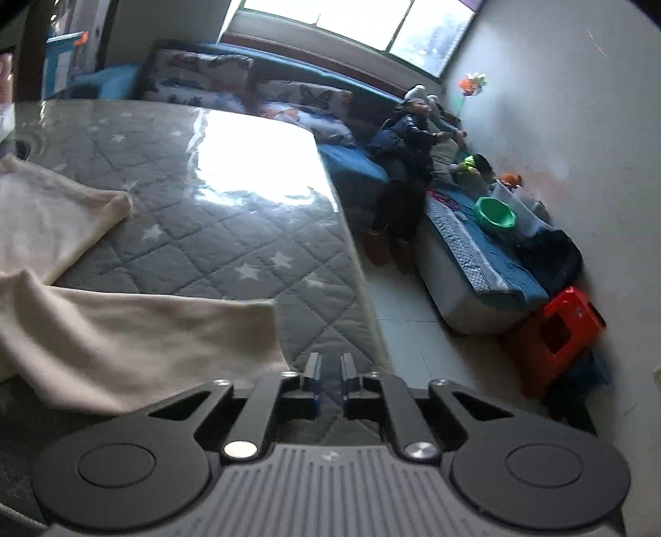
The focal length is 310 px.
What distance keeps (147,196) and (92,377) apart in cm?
22.1

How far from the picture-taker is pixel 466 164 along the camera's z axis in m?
1.87

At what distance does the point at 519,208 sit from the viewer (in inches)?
59.73

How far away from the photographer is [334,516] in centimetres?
4.0

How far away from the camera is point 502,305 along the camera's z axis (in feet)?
4.11

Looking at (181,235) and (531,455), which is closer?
(531,455)

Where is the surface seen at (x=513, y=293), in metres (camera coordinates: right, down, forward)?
(0.828, 0.033, 1.217)

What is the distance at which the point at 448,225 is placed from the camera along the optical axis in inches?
57.15

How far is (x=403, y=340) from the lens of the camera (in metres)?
1.26

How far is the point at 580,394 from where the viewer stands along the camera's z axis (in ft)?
3.80

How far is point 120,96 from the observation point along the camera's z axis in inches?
40.58

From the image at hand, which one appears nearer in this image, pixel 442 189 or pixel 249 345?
pixel 249 345

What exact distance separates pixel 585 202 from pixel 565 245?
0.35 meters

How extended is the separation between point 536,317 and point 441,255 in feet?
2.01

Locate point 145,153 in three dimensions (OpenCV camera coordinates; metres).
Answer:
(-0.259, -0.186, 0.339)

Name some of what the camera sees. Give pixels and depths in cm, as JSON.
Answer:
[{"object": "white plastered wall", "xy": [569, 136], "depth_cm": 135.8}, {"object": "dark blue sofa", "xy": [264, 74], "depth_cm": 153.1}, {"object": "paper pinwheel", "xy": [473, 83], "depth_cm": 182.4}, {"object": "green bowl", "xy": [495, 212], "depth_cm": 158.3}, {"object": "low blue-covered bench", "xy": [471, 256], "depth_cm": 130.3}, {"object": "red plastic stool", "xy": [562, 326], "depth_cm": 121.1}]

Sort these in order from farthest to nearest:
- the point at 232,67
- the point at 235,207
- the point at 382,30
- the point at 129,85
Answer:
the point at 382,30 > the point at 232,67 > the point at 129,85 > the point at 235,207

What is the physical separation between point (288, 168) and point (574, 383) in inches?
66.80
